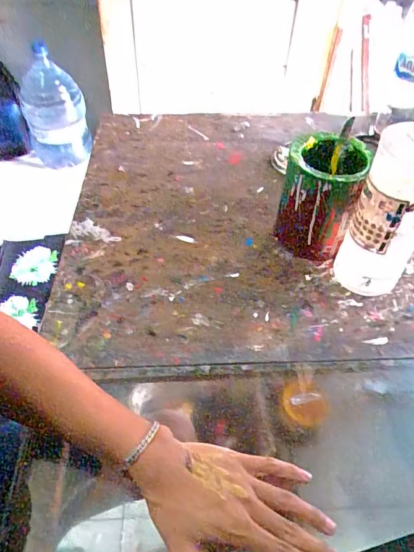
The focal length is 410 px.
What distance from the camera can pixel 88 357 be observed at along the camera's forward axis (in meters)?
0.47

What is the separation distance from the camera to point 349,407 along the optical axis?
0.45 metres

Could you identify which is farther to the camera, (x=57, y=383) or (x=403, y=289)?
(x=403, y=289)

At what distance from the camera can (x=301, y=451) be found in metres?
0.45

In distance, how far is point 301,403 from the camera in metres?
0.45

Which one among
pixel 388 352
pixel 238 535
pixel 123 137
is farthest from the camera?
pixel 123 137

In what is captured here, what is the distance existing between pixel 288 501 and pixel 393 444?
14.2cm

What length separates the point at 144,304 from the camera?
52.8 cm

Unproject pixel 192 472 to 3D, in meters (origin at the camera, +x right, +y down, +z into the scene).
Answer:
(-0.013, 0.169, 0.353)

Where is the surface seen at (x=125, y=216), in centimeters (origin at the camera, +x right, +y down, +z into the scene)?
(-12.8, -9.3, 63.9)

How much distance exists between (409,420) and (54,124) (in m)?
1.72

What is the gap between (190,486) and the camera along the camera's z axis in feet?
1.12

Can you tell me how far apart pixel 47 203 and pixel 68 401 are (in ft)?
5.50

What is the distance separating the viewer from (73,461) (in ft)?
1.43

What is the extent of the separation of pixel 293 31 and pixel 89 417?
147.0 centimetres

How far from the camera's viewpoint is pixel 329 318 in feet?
1.70

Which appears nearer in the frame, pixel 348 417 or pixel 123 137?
pixel 348 417

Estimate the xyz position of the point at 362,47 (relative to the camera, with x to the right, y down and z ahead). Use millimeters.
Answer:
(759, -1116, 2003)

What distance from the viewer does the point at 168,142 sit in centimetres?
78.8

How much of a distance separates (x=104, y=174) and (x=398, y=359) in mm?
538

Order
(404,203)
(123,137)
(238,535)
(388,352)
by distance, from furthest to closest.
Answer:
1. (123,137)
2. (388,352)
3. (404,203)
4. (238,535)

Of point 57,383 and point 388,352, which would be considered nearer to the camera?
point 57,383

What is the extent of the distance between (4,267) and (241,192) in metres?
1.03
